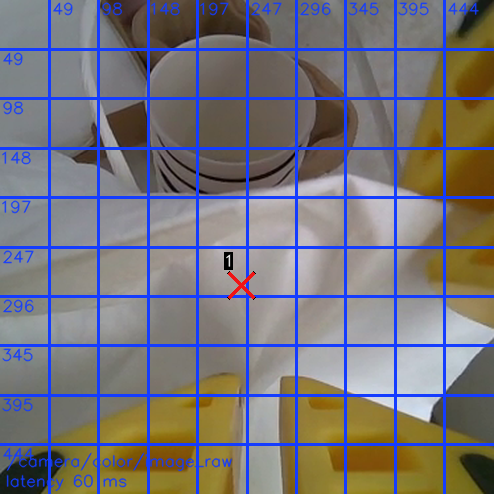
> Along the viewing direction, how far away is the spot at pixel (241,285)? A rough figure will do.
About 11 cm.
